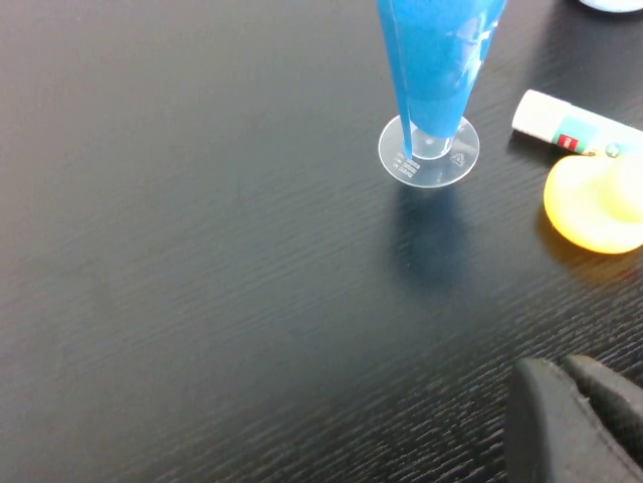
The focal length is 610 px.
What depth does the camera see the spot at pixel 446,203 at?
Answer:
0.303 meters
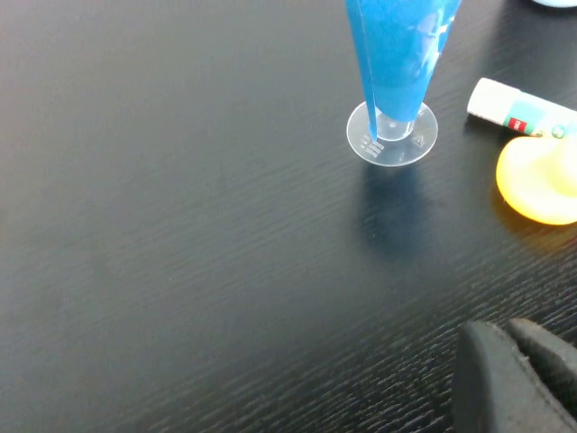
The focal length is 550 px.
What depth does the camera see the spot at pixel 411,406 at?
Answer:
0.242 meters
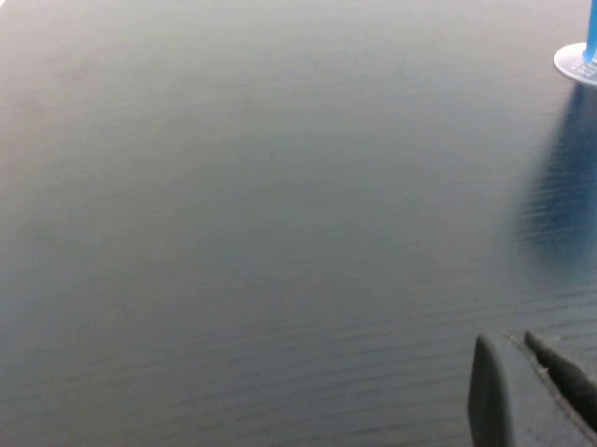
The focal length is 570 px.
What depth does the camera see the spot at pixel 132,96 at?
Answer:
0.285 meters
